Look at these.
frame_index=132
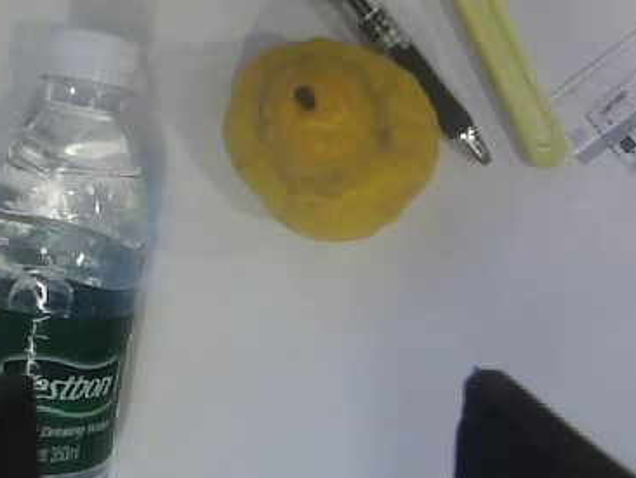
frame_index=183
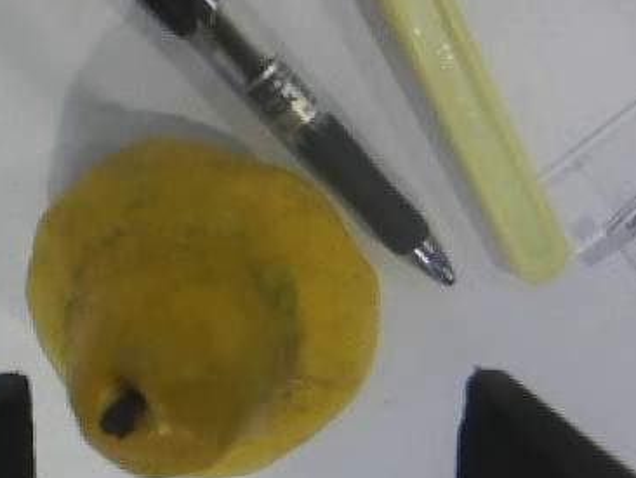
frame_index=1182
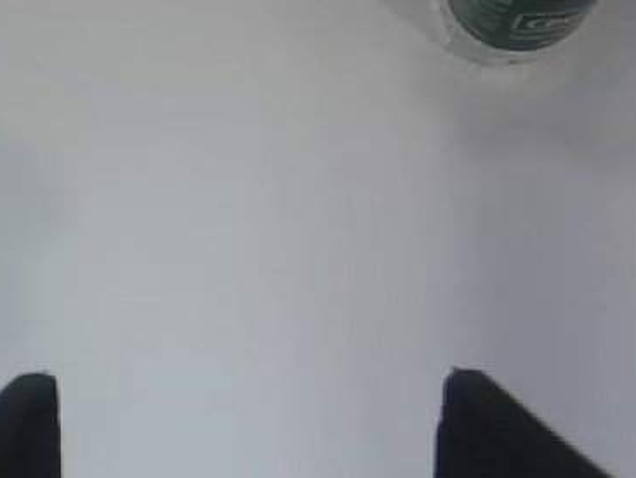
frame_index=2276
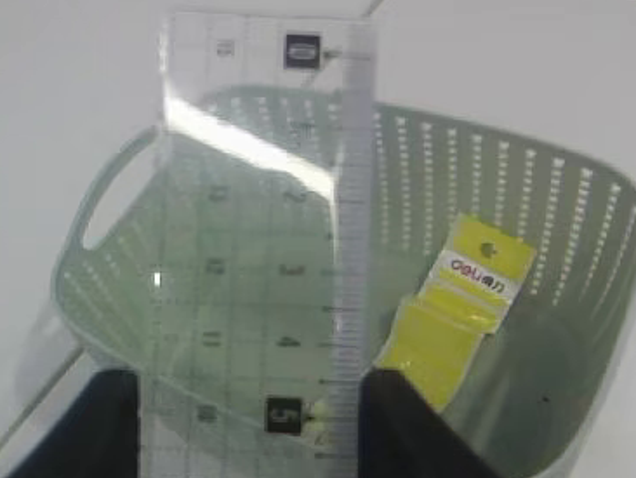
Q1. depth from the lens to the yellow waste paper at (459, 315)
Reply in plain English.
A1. The depth of the yellow waste paper at (459, 315) is 0.393 meters.

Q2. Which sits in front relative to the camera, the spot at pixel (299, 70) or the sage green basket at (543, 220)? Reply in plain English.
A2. Depth-wise, of the spot at pixel (299, 70) and the sage green basket at (543, 220), the nearer is the spot at pixel (299, 70).

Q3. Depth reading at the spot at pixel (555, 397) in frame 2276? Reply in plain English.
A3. The scene depth at the spot at pixel (555, 397) in frame 2276 is 0.374 meters.

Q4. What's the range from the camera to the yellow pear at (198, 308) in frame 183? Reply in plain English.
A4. The scene depth at the yellow pear at (198, 308) in frame 183 is 0.137 meters.

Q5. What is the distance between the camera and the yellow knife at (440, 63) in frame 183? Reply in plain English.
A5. From where the picture was taken, the yellow knife at (440, 63) in frame 183 is about 0.195 meters away.

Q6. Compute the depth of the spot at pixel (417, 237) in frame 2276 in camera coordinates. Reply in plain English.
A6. Relative to the camera, the spot at pixel (417, 237) in frame 2276 sits at a depth of 0.419 meters.

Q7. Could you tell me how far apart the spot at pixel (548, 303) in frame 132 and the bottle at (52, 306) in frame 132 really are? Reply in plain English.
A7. The straight-line distance between the spot at pixel (548, 303) in frame 132 and the bottle at (52, 306) in frame 132 is 0.191 meters.

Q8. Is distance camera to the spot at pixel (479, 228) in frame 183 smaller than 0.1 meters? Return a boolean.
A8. false

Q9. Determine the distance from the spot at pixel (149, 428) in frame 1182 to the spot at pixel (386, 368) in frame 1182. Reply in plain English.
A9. distance from the spot at pixel (149, 428) in frame 1182 to the spot at pixel (386, 368) in frame 1182 is roughly 0.104 meters

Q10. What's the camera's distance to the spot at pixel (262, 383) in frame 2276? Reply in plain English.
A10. The photo places the spot at pixel (262, 383) in frame 2276 at a depth of 0.118 meters.

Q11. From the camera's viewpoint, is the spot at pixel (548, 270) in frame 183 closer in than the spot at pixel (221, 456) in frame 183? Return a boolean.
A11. false

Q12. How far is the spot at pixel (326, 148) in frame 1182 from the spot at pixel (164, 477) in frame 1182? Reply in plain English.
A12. Straight-line distance, the spot at pixel (326, 148) in frame 1182 to the spot at pixel (164, 477) in frame 1182: 0.157 meters.

